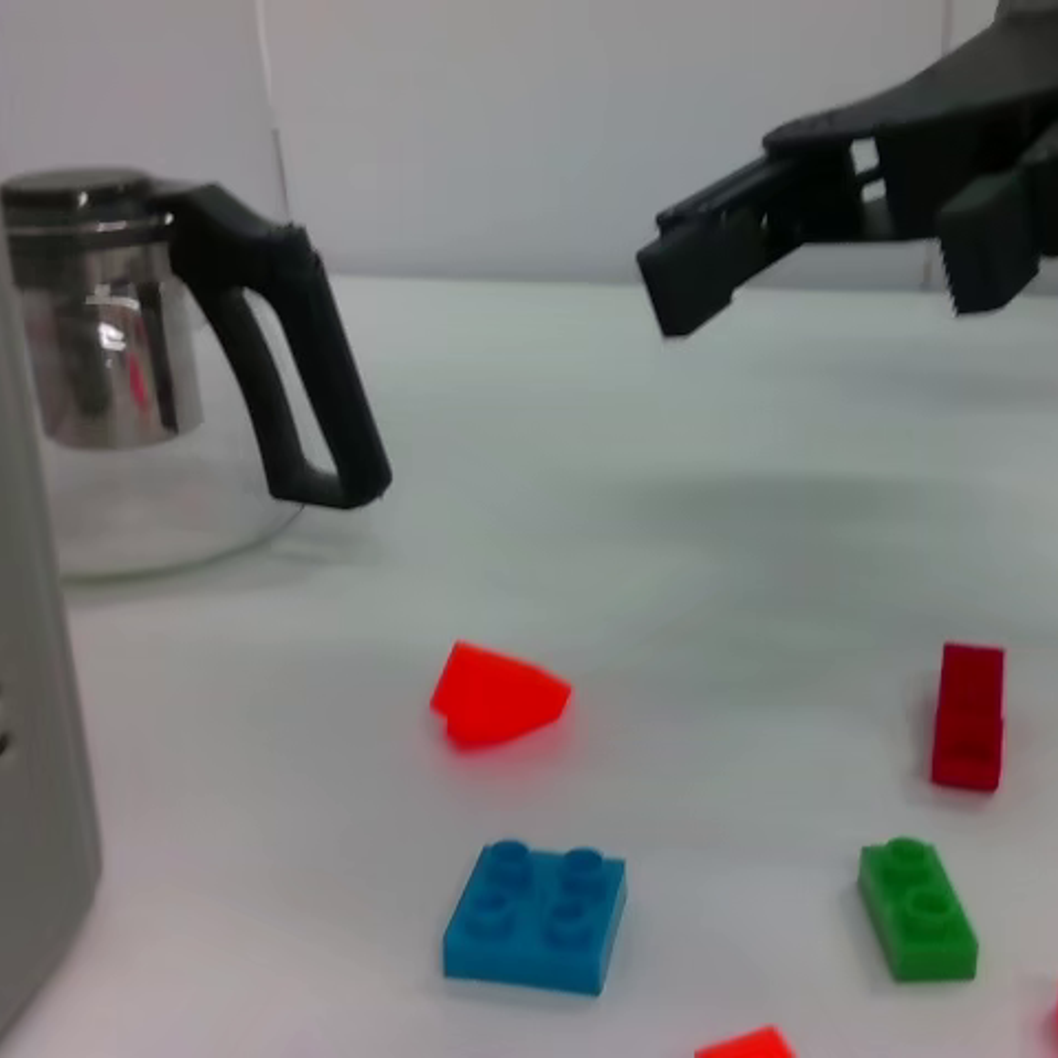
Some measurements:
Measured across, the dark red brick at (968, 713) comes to 0.016 meters.
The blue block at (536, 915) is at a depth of 0.269 meters.
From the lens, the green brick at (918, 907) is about 0.268 meters away.
